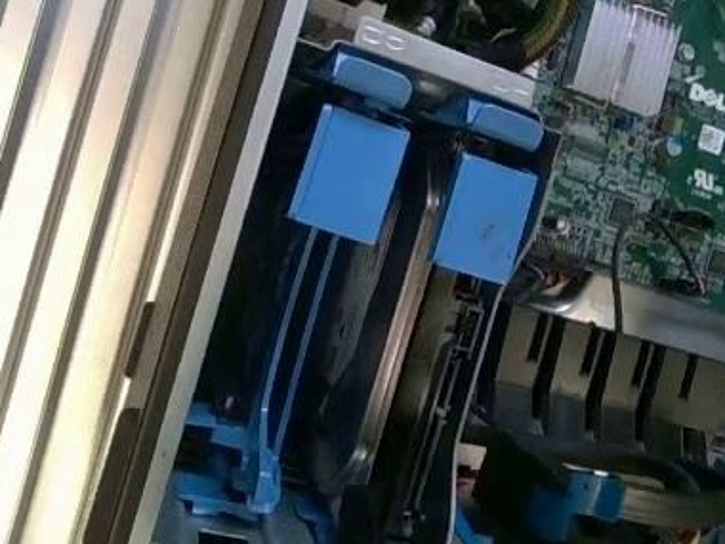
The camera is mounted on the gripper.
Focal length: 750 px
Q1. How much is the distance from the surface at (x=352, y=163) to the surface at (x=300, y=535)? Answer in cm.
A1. Around 9.2 cm.

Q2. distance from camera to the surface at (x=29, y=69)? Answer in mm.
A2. The surface at (x=29, y=69) sits about 285 mm away.

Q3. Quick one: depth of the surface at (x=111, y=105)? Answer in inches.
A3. About 11.6 in from the camera.

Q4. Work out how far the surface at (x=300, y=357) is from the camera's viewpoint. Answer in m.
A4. Depth: 0.201 m.

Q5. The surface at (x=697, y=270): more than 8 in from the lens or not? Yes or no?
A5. yes

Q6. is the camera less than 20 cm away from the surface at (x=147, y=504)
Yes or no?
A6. yes

